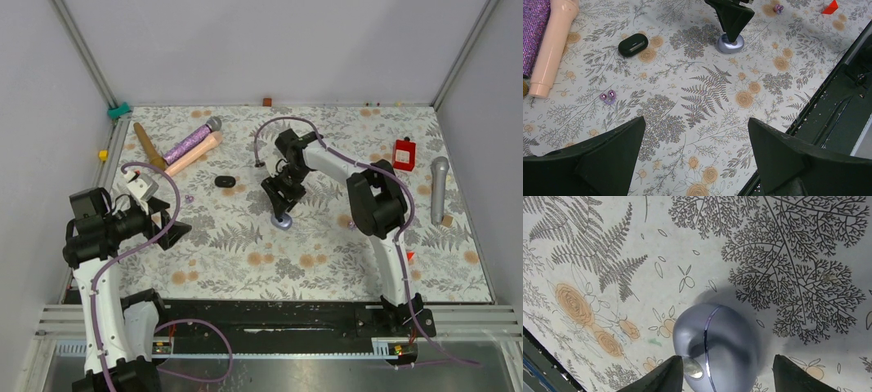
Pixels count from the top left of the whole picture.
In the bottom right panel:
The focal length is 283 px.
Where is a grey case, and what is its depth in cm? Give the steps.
Pixel: (717, 353)
Edges: (693, 361), (756, 339)
Apparent size = sqrt((756 - 693)^2 + (361 - 339)^2) = 67 px
Actual size: about 3.6 cm
Depth = focal length * actual size / apparent size = 283 * 3.6 / 67 = 15.2 cm
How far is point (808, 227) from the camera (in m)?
0.11
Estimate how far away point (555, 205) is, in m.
0.17
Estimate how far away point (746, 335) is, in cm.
14.8
